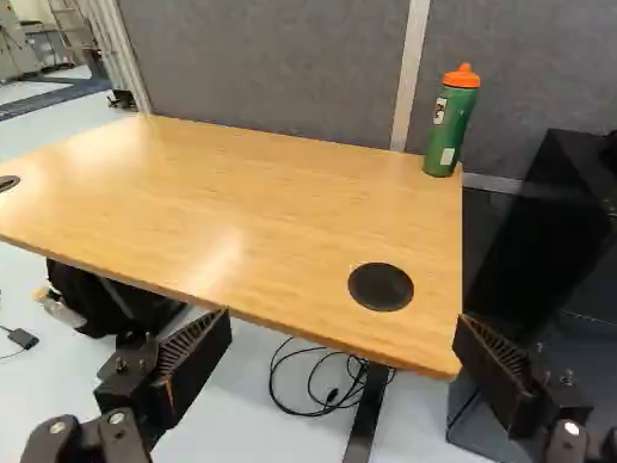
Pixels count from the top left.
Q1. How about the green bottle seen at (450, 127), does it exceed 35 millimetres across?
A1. Yep.

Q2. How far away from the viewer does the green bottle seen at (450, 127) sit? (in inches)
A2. Around 23.4 inches.

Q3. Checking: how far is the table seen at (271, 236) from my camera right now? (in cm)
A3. Around 49.5 centimetres.

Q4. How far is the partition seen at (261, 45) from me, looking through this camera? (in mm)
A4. Around 733 millimetres.

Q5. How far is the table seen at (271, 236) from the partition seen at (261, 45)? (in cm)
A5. Around 57.2 centimetres.

